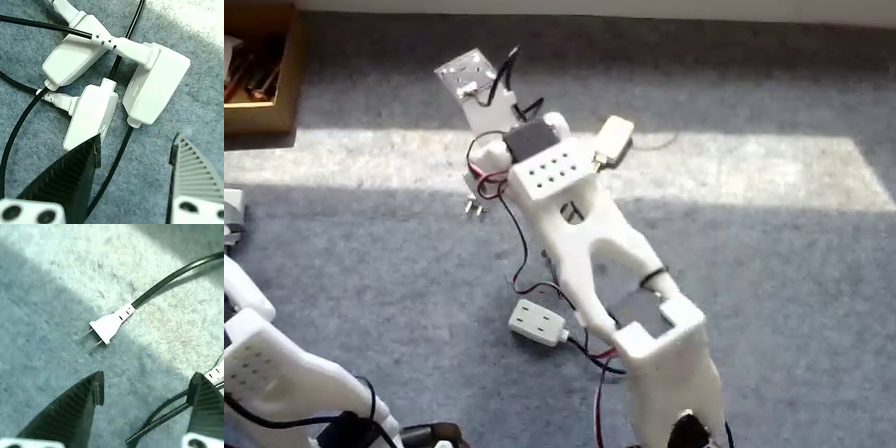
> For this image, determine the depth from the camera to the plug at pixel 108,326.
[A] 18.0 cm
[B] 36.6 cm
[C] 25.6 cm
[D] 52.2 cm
A
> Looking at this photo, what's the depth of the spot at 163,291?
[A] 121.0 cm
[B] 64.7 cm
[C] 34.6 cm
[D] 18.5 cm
D
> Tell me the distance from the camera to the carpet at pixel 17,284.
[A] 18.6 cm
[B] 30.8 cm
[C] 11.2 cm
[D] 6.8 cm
A
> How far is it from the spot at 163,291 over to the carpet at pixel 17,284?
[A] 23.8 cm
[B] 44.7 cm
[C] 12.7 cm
C
